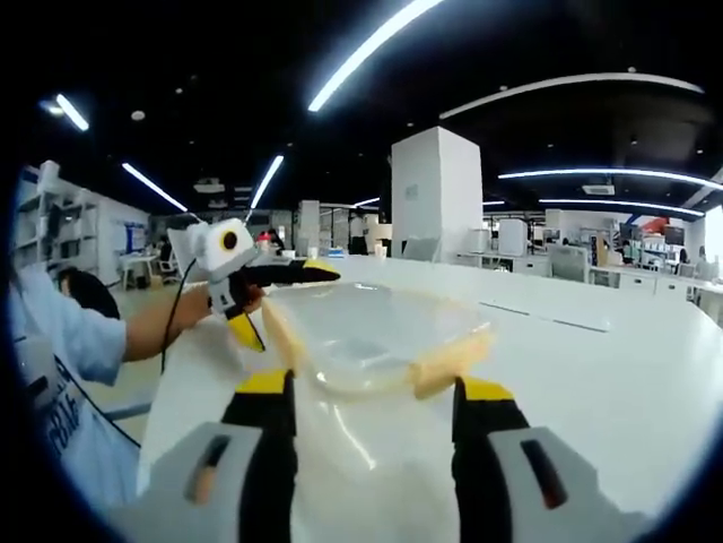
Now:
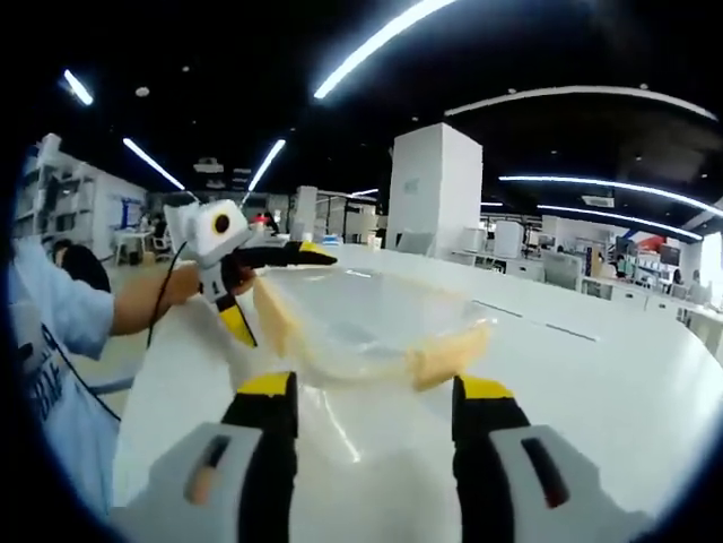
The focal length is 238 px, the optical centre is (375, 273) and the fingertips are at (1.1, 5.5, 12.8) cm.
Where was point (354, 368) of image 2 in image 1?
[360, 382]
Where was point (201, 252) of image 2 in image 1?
[210, 268]
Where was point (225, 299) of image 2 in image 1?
[233, 308]
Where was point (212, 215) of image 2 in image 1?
[220, 232]
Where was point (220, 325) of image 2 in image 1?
[231, 342]
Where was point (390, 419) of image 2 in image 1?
[398, 427]
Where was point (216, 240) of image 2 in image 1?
[224, 256]
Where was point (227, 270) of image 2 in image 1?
[235, 287]
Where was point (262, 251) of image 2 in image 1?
[268, 270]
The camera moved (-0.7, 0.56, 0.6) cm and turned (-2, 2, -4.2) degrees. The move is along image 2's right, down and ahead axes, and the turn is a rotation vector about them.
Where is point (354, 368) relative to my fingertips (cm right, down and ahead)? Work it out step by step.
Match in image 1: (360, 382)
Lens distortion: too large to triangulate
Estimated depth: about 9.3 cm
Right of the camera: about -0.9 cm
Down from the camera: about 3.9 cm
From the fingertips = (right, down, depth) - fingertips = (-0.9, 3.9, 9.3) - (1.1, 5.5, 12.8) = (-2.0, -1.6, -3.5) cm
Would closing now pinch that exact spot? maybe
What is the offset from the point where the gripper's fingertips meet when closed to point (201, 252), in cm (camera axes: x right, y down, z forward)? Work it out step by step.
Match in image 1: (210, 268)
Lens distortion: too large to triangulate
Estimated depth: about 21.2 cm
Right of the camera: about -19.4 cm
Down from the camera: about -2.3 cm
From the fingertips = (right, down, depth) - fingertips = (-19.4, -2.3, 21.2) - (1.1, 5.5, 12.8) = (-20.5, -7.8, 8.4) cm
Would closing now pinch that exact spot? no
